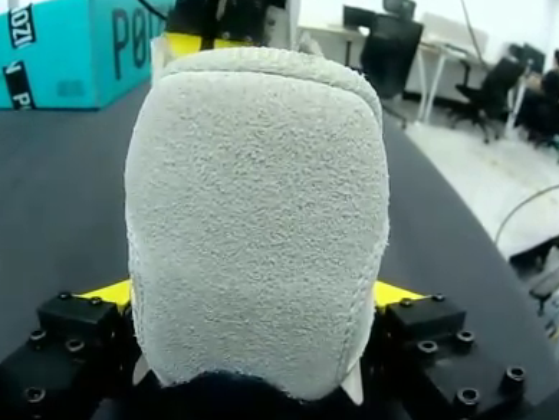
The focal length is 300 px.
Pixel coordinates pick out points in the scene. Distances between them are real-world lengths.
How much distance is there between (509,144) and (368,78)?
199.4cm

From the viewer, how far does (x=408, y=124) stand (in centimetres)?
256.0

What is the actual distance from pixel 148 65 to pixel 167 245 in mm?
499

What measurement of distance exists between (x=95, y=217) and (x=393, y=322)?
18.9 cm

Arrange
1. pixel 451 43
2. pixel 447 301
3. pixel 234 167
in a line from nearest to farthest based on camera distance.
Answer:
pixel 234 167 → pixel 447 301 → pixel 451 43

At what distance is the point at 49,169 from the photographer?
0.710 ft

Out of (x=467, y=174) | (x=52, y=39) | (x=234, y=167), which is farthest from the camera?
(x=467, y=174)

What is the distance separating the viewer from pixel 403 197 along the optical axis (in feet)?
0.794

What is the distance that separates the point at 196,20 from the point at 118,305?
128 mm

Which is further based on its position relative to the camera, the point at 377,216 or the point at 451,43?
the point at 451,43

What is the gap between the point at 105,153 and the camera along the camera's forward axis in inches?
9.82

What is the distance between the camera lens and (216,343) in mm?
64

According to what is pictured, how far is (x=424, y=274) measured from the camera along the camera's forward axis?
0.577 feet

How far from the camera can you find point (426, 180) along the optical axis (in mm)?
270

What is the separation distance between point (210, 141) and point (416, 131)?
2.768 metres

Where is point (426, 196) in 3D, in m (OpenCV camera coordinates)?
(0.131, -0.008, 0.249)

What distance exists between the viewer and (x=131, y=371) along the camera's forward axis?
0.259 feet

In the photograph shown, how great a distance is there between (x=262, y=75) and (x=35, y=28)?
42.0cm

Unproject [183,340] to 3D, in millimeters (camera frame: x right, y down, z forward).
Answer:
(-22, 32, 65)

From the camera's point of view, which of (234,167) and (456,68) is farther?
(456,68)

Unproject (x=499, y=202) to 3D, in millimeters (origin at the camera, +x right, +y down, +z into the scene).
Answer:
(1499, 9, 1677)

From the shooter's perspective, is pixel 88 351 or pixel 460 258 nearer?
pixel 88 351

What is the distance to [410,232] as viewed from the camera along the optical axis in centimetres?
20.8
